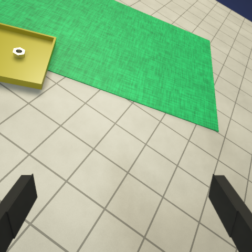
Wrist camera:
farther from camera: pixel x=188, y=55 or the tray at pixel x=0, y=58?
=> Comparing how far pixel x=188, y=55 and the tray at pixel x=0, y=58 are from the camera, the farther is pixel x=188, y=55.
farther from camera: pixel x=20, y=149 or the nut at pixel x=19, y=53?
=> Comparing how far pixel x=20, y=149 and the nut at pixel x=19, y=53 are from the camera, the farther is the nut at pixel x=19, y=53.
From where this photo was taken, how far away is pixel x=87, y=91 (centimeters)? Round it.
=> In camera coordinates, pixel x=87, y=91 has a depth of 29 cm.
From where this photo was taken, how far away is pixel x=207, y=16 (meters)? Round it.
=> Looking through the camera, pixel x=207, y=16 is about 0.55 m away.
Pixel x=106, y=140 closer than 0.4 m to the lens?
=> yes
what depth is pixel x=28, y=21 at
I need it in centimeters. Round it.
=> Seen from the camera, pixel x=28, y=21 lies at a depth of 33 cm.
